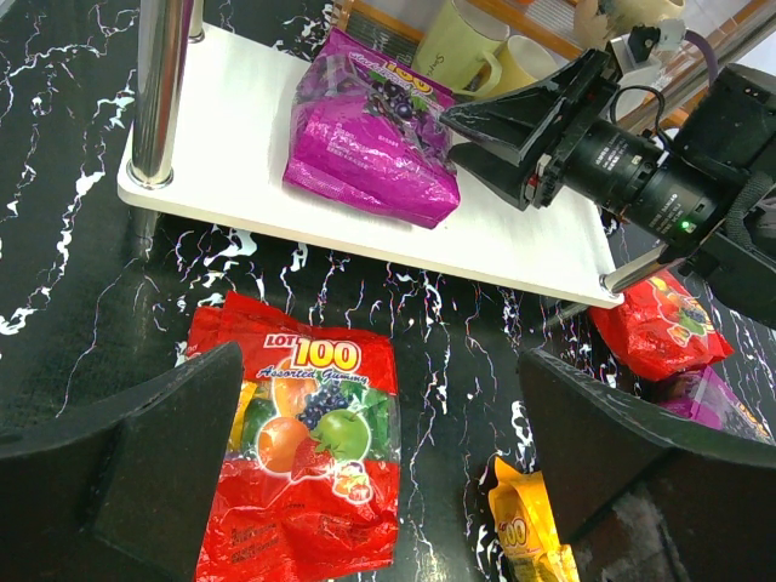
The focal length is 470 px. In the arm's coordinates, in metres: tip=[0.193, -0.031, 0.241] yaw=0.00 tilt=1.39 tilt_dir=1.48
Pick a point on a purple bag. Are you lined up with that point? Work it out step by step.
Purple bag: at (370, 142)
Going straight down, the gripper lands at: (259, 451)
Gap right in the picture ≈ 0.035 m
Gap up in the picture ≈ 0.210 m
Picture right, in the arm's axes = (cos(yaw), sin(yaw)) = (cos(0.00), sin(0.00)) = (1.000, 0.000)
Picture up, in the arm's axes = (-sin(yaw), cos(yaw)) = (0.000, 1.000)
Move = gap right · picture right + gap up · picture up = 0.035 · (1.000, 0.000) + 0.210 · (0.000, 1.000) = (0.035, 0.210) m
Goal = tip + move = (0.193, -0.031) + (0.035, 0.210) = (0.228, 0.179) m
Length of the move = √(0.035² + 0.210²) = 0.213 m
Lined up (within 0.02 m)? 0.213 ≥ 0.02, so no
